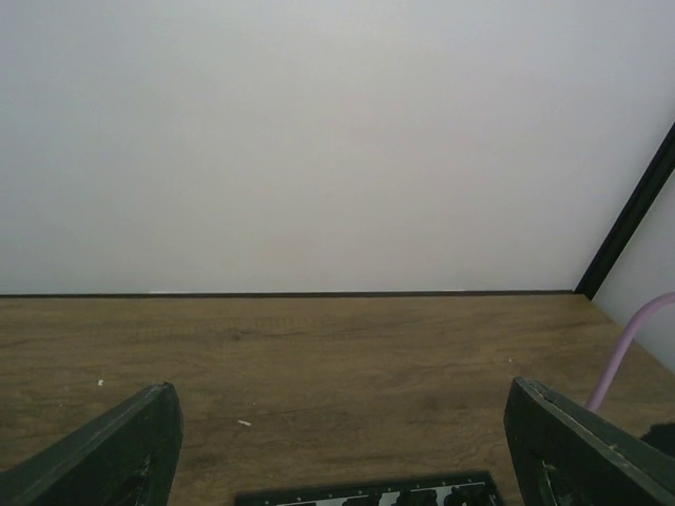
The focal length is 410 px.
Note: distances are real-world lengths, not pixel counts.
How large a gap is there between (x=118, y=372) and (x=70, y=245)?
0.713 ft

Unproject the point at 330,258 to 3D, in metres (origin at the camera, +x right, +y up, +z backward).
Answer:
(-0.019, -0.004, -0.725)

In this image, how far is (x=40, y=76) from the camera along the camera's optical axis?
18.88 inches

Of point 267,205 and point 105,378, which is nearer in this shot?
point 105,378

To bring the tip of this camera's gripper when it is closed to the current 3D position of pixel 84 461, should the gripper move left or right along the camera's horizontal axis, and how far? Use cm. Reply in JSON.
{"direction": "left", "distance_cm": 3.9}

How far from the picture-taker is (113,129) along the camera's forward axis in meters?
0.529

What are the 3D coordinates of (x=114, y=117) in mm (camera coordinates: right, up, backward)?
(-290, 177, -522)

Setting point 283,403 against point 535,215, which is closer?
point 283,403

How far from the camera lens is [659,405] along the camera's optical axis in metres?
0.636

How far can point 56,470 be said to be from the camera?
0.188ft

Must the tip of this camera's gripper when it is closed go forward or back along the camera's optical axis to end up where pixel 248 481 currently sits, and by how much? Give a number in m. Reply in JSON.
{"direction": "forward", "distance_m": 0.334}

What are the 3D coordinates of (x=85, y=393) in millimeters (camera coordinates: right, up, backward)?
(-300, -161, -480)

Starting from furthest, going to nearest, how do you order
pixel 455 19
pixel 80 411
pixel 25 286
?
pixel 25 286, pixel 455 19, pixel 80 411

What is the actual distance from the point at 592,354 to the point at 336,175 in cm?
53.9

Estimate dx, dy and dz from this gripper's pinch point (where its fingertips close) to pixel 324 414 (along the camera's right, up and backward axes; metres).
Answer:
(-0.022, -0.163, -0.421)

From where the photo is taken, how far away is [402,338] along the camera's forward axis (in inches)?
26.19

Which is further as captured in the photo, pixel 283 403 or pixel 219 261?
pixel 219 261

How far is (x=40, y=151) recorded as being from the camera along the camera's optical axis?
0.522 meters

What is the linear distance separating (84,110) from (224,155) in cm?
17.5

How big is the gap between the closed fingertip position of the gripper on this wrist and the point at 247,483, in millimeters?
400

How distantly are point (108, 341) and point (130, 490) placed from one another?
0.554 meters

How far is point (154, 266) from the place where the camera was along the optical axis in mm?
649

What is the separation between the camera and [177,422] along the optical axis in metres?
0.095

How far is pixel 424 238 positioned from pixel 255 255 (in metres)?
0.302

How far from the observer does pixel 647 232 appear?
816 mm

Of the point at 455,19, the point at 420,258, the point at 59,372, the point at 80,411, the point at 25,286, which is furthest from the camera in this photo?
the point at 420,258

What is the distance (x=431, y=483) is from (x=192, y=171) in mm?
499
